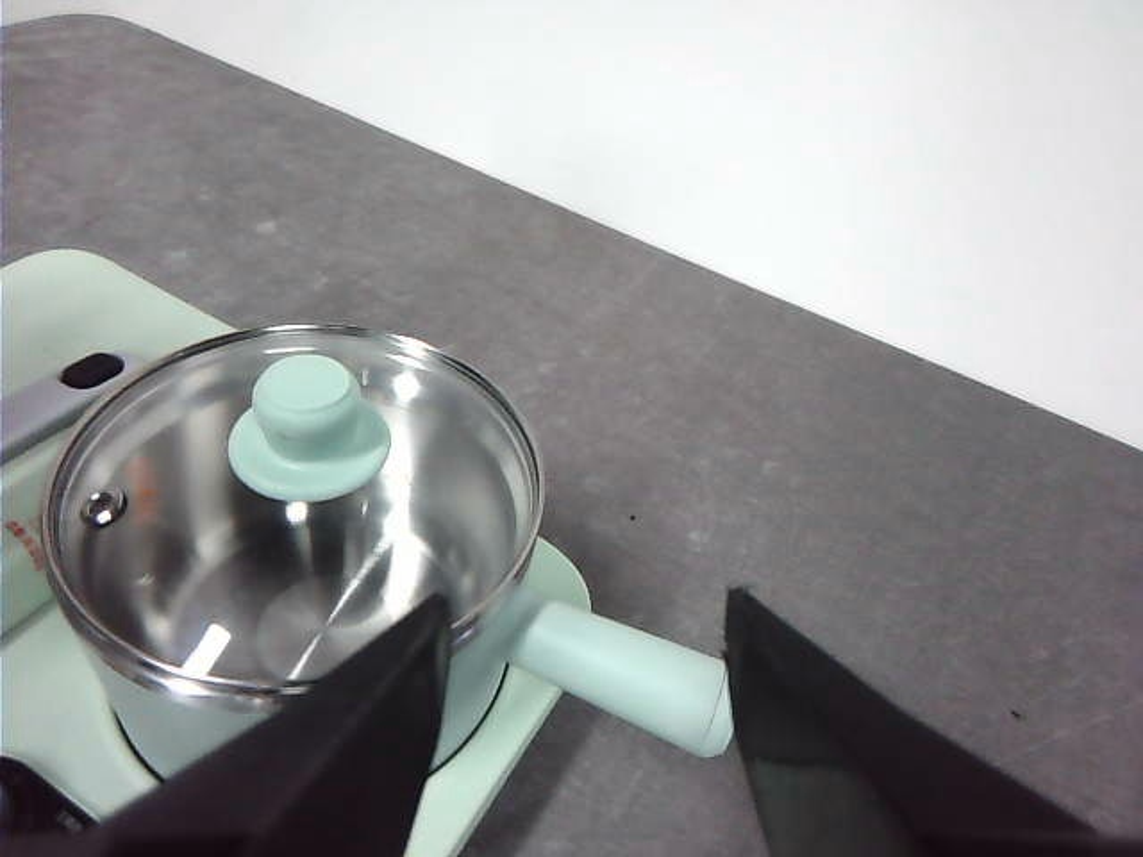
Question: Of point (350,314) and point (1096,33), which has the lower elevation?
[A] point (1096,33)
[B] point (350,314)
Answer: [B]

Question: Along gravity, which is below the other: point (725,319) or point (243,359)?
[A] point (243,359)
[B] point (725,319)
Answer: [B]

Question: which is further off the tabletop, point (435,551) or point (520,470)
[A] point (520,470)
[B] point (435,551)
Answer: [A]

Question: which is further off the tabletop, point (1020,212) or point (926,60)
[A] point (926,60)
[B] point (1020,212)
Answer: [A]

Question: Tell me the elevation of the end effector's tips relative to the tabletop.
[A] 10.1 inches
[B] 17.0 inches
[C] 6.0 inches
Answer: [A]

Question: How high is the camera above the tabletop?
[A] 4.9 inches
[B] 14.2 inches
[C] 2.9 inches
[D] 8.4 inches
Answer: [B]

